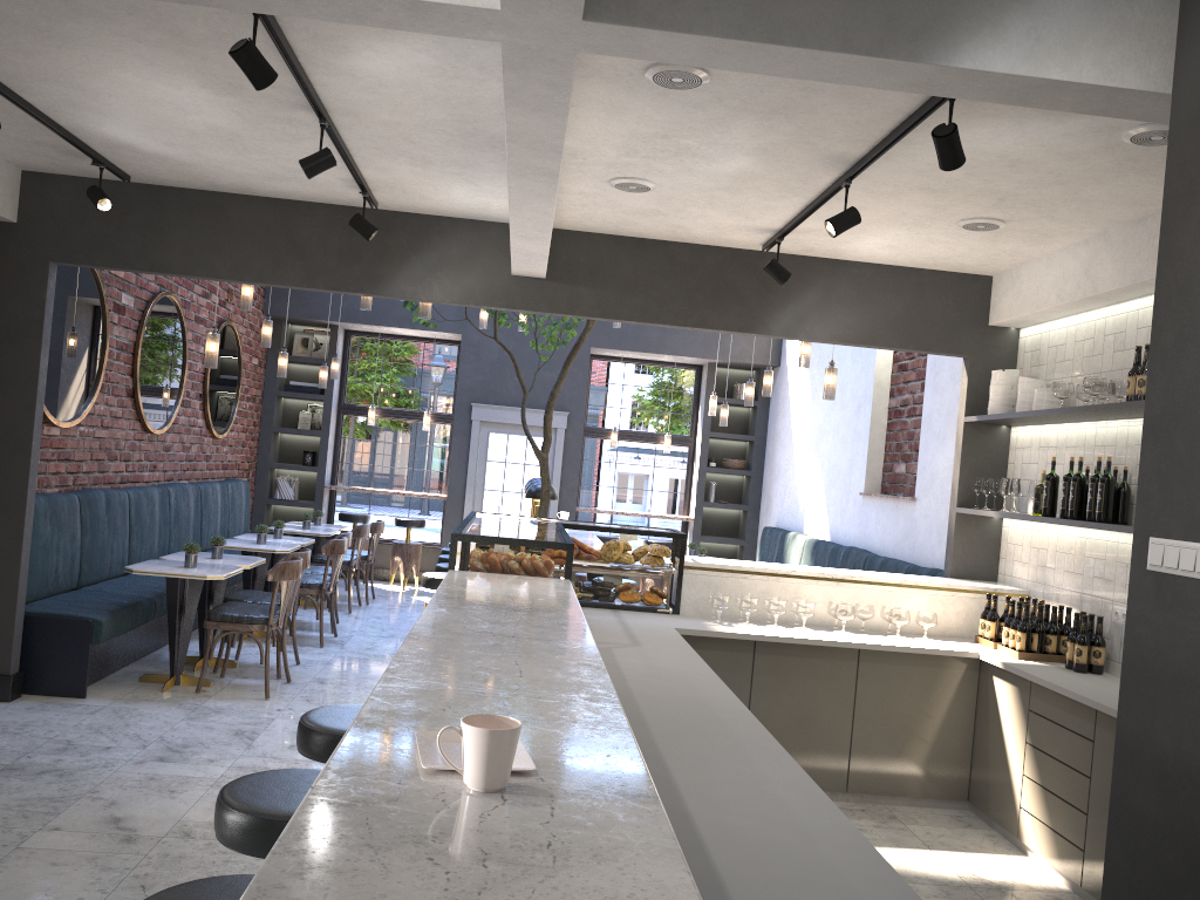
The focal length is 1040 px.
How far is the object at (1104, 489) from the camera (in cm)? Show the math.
Opposite edges: (1107, 456), (1104, 522)
True size ≈ 31.8 cm
Size in the image = √((1107 − 1104)² + (522 − 456)²) = 66 px
Distance from the camera = focal length × true size / size in the image = 1040 × 31.8 / 66 = 501.1 cm
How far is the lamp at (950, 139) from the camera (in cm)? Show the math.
Opposite edges: (947, 99), (960, 166)
True size ≈ 22.5 cm
Size in the image = √((960 − 947)² + (166 − 99)²) = 68 px
Distance from the camera = focal length × true size / size in the image = 1040 × 22.5 / 68 = 344.1 cm
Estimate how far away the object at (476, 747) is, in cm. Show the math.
Opposite edges: (417, 760), (533, 761)
True size ≈ 17.9 cm
Size in the image = √((533 − 417)² + (761 − 760)²) = 116 px
Distance from the camera = focal length × true size / size in the image = 1040 × 17.9 / 116 = 160.5 cm
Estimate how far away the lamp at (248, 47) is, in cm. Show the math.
Opposite edges: (253, 15), (273, 82)
True size ≈ 21.9 cm
Size in the image = √((273 − 253)² + (82 − 15)²) = 70 px
Distance from the camera = focal length × true size / size in the image = 1040 × 21.9 / 70 = 325.4 cm
